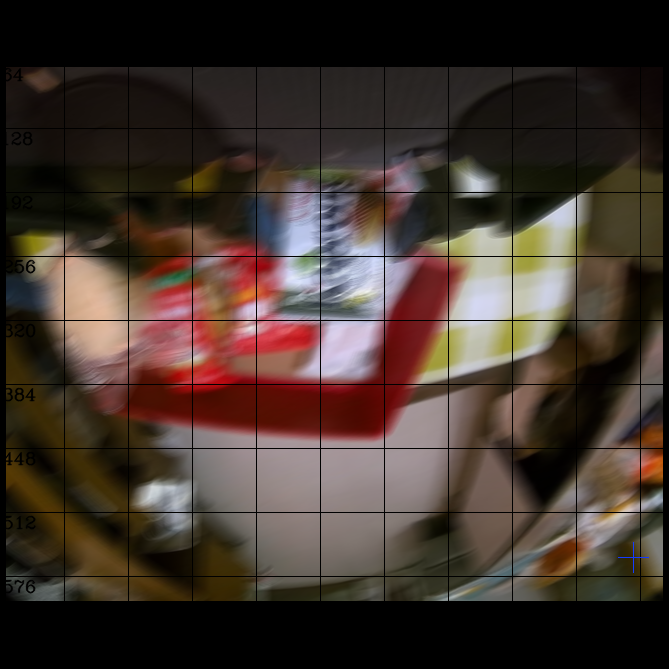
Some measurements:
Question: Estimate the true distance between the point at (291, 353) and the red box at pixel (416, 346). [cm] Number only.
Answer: 12.2

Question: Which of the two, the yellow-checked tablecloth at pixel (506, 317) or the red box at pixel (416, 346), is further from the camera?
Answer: yellow-checked tablecloth

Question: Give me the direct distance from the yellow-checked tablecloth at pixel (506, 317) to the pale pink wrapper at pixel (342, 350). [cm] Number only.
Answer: 20.5

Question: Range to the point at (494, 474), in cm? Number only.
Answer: 67.2

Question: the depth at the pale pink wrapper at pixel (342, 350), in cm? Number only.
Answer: 27.4

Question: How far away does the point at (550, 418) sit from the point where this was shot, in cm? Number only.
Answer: 52.8

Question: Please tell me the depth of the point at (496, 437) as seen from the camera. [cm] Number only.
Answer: 68.9

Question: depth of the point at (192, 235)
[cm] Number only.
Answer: 22.7

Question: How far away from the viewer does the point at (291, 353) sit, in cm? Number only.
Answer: 29.8

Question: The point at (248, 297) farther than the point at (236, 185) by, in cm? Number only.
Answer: 17.2

